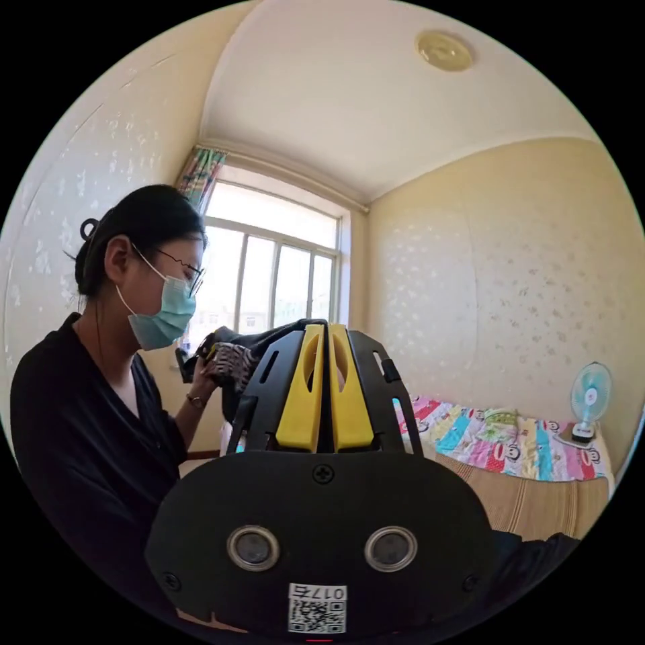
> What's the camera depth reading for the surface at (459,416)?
around 1.25 metres
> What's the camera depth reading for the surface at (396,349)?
around 2.17 metres
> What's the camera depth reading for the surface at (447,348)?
around 1.62 metres
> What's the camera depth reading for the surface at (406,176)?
around 1.91 metres
